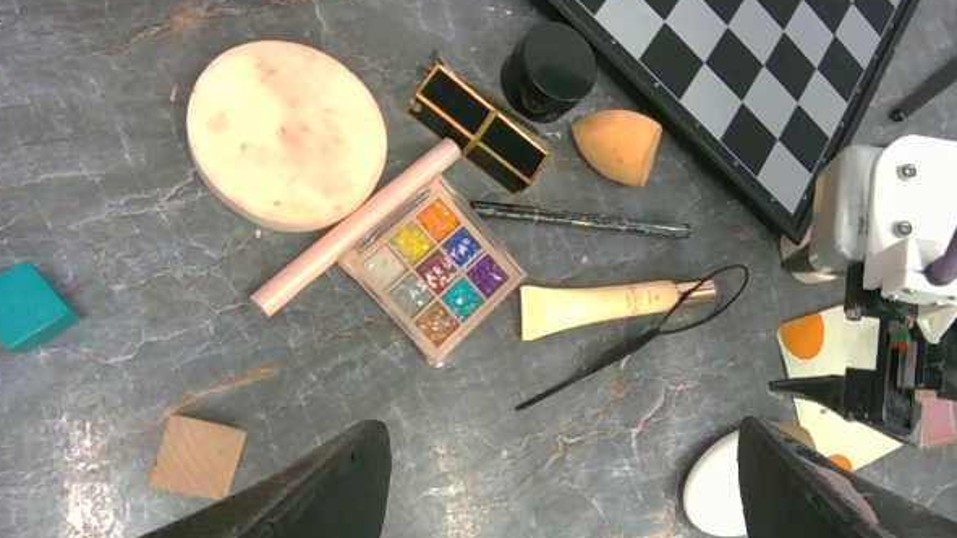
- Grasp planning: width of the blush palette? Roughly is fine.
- 69 millimetres
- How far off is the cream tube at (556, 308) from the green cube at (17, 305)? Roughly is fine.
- 235 millimetres
